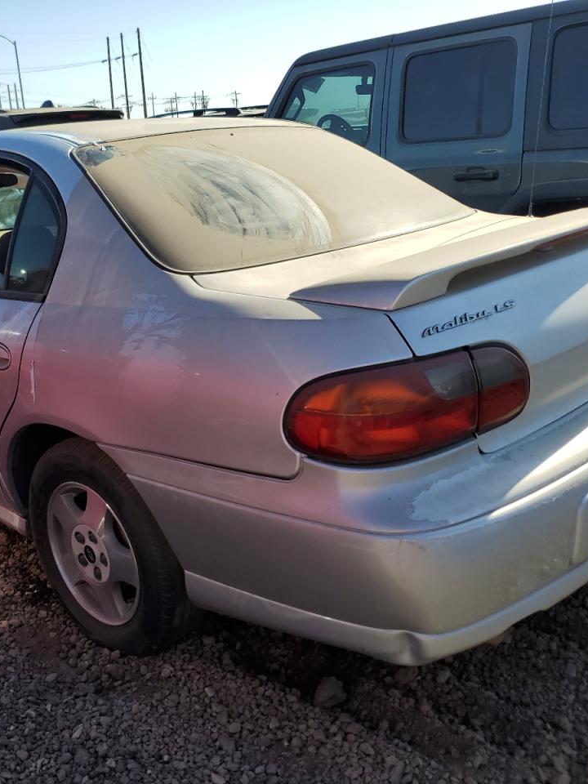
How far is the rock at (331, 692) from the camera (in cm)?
230.7
